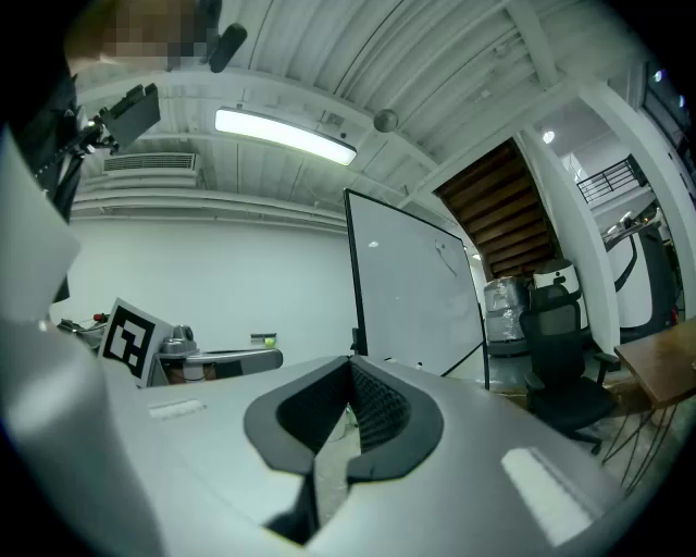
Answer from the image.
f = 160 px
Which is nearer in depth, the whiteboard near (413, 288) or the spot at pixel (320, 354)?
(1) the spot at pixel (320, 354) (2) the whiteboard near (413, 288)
2

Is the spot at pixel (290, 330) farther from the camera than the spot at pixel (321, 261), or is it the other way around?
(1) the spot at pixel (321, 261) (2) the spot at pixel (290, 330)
1

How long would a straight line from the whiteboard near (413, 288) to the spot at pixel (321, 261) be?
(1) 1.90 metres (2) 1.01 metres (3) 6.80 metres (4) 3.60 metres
1

